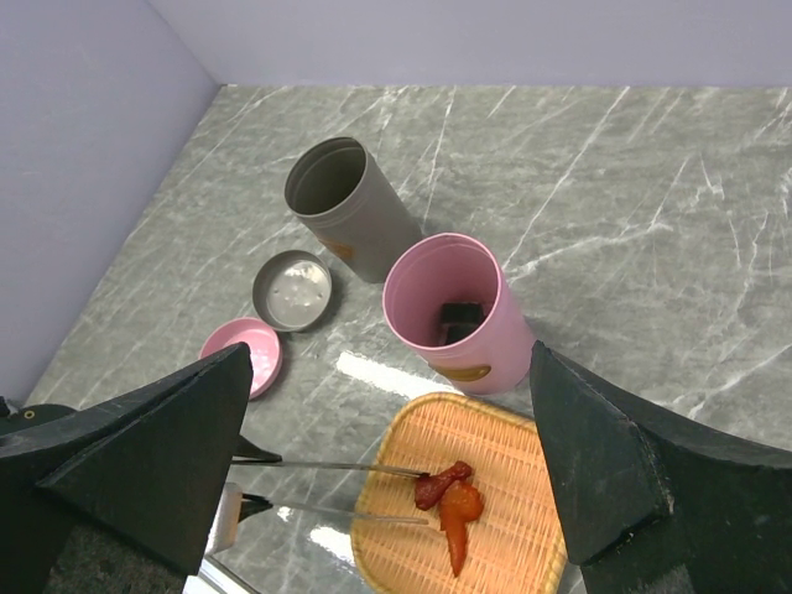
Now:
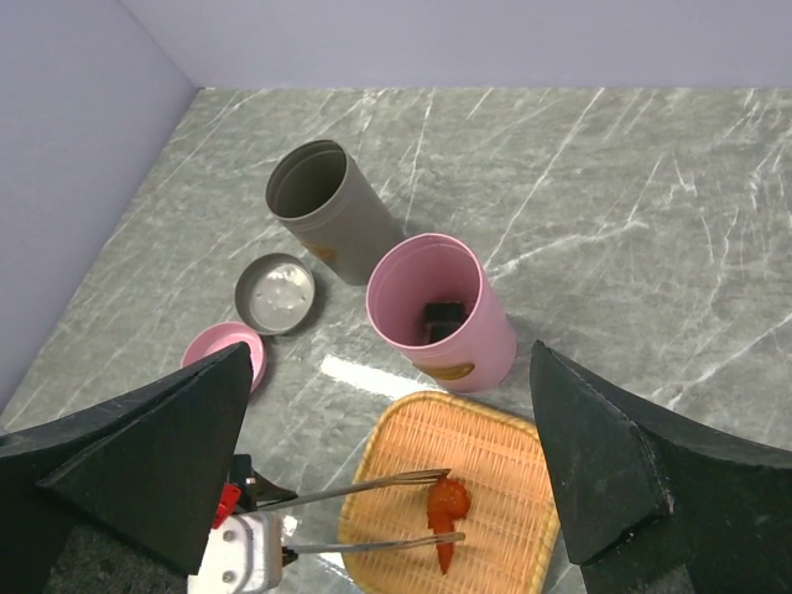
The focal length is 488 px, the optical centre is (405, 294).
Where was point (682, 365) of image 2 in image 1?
[705, 372]
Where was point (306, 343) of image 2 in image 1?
[322, 340]
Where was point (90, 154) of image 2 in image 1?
[115, 149]
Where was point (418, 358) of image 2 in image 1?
[434, 359]
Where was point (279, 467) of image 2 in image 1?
[292, 463]
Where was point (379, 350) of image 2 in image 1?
[395, 350]
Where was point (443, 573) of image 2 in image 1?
[455, 576]
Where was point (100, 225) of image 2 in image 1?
[123, 220]
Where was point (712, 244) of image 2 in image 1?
[739, 248]
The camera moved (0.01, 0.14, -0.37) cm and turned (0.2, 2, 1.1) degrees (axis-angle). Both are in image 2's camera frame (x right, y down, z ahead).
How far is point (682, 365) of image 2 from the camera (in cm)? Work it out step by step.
In image 1: (705, 372)
Lens distortion: small
Corrected for the turn = (705, 372) rotated by (-0.2, -2, -1.1) degrees = (684, 367)
Parallax in x = 684 − 682 = 2 px, too small to triangulate
Estimated depth ≈ 45.4 cm
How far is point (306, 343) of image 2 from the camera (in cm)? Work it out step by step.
In image 1: (322, 340)
Lens distortion: small
Corrected for the turn = (322, 340) rotated by (-0.2, -2, -1.1) degrees = (305, 344)
Parallax in x = 305 − 306 = -1 px, too small to triangulate
Estimated depth ≈ 62.1 cm
